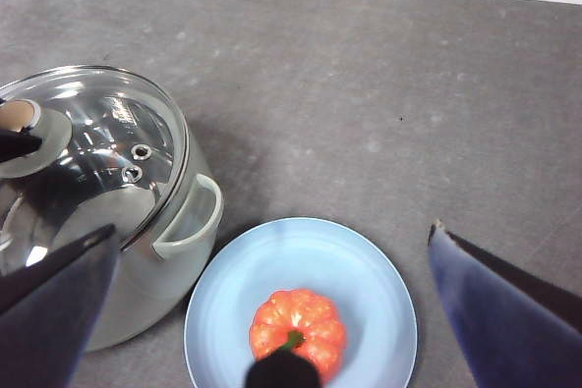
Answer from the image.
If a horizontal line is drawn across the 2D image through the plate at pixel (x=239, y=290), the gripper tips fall above it.
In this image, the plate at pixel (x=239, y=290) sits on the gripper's left.
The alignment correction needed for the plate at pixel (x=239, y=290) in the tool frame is 3.4 cm to the left and 20.8 cm down.
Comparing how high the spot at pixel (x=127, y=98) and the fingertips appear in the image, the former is higher.
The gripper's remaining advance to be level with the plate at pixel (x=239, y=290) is 23.5 cm.
